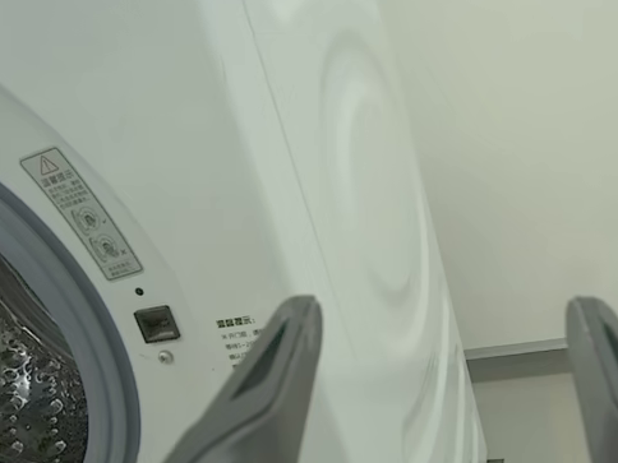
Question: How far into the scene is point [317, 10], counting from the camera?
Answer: roughly 44.9 cm

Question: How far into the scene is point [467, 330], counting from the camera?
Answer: roughly 97.0 cm

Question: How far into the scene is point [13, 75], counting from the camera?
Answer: roughly 32.8 cm

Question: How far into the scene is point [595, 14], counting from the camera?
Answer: roughly 79.9 cm

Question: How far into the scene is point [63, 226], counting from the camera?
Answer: roughly 36.5 cm

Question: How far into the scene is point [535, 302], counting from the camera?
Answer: roughly 92.5 cm

